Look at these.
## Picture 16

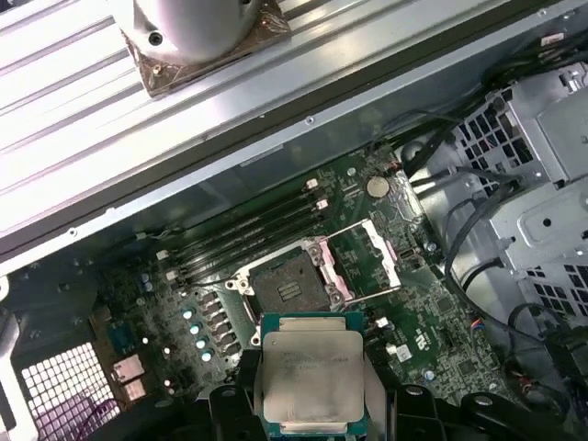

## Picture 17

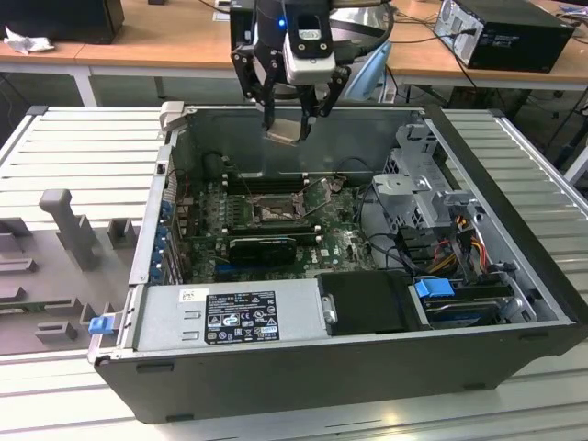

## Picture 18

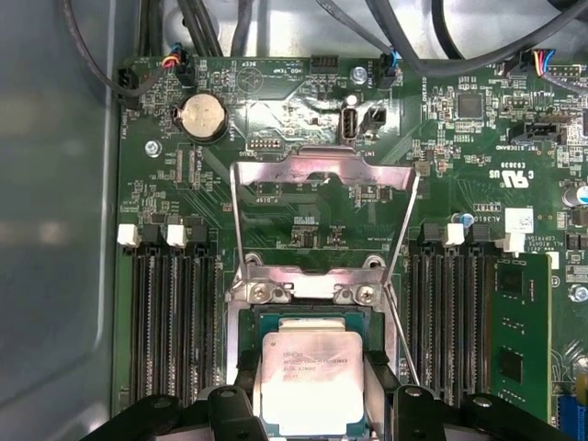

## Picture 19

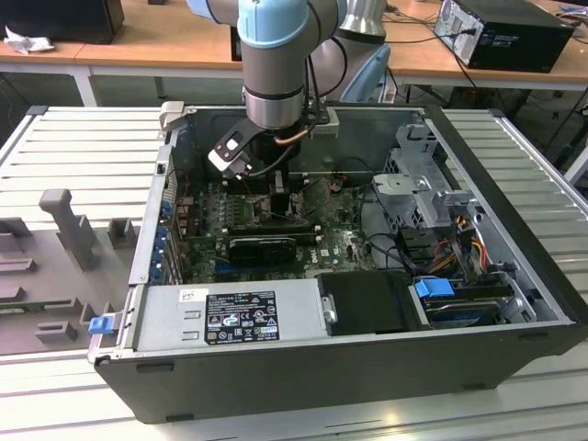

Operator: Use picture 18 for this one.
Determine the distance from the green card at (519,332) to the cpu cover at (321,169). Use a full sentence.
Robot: The estimated distance from the cpu cover at (321,169) to the green card at (519,332) is 10.4 cm.
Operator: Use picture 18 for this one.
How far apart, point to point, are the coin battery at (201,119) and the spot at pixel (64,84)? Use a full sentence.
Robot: The actual distance between the coin battery at (201,119) and the spot at pixel (64,84) is close to 5.2 cm.
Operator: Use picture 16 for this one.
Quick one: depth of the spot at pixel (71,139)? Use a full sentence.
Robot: The camera's distance to the spot at pixel (71,139) comes out to 37.1 cm.
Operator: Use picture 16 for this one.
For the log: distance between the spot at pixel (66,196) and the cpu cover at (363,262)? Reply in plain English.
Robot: Straight-line distance, the spot at pixel (66,196) to the cpu cover at (363,262): 30.2 cm.
